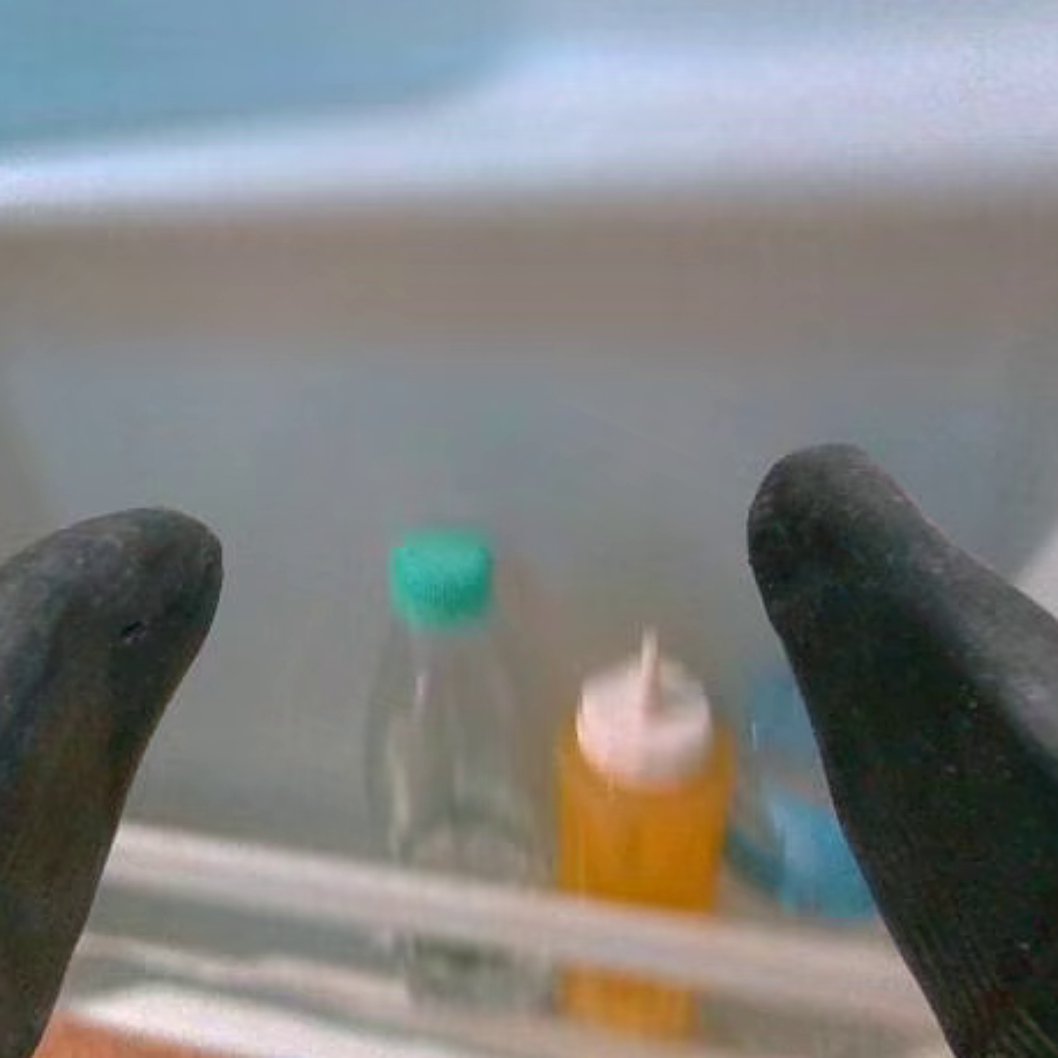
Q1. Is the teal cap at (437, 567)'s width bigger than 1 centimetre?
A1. yes

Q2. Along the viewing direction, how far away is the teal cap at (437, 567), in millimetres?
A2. about 242 millimetres

